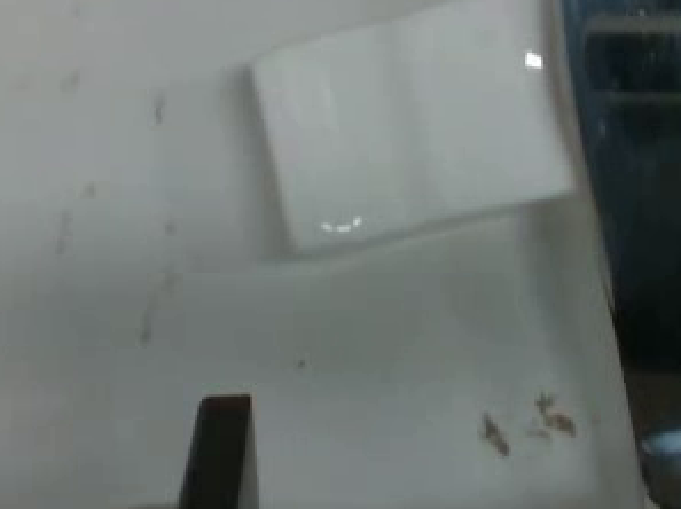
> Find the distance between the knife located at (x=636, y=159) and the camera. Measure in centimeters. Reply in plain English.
The z-distance from the camera to the knife located at (x=636, y=159) is 18.0 centimeters.
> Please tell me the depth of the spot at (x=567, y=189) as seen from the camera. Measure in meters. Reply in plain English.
The distance from the camera to the spot at (x=567, y=189) is 0.185 meters.
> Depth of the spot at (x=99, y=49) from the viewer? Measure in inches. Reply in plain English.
Relative to the camera, the spot at (x=99, y=49) sits at a depth of 8.2 inches.
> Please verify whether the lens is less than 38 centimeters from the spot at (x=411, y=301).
Yes
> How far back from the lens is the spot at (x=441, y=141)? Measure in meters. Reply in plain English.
The estimated depth of the spot at (x=441, y=141) from the camera is 0.188 meters.
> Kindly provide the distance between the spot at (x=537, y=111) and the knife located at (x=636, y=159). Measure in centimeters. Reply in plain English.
The direct distance between the spot at (x=537, y=111) and the knife located at (x=636, y=159) works out to 1.5 centimeters.
